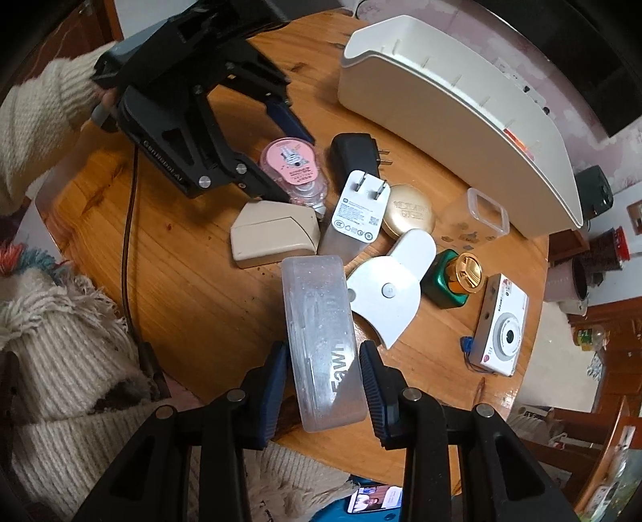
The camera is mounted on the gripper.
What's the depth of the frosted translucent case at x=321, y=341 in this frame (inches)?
4.4
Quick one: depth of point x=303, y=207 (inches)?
6.3
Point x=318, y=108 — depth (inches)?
8.2
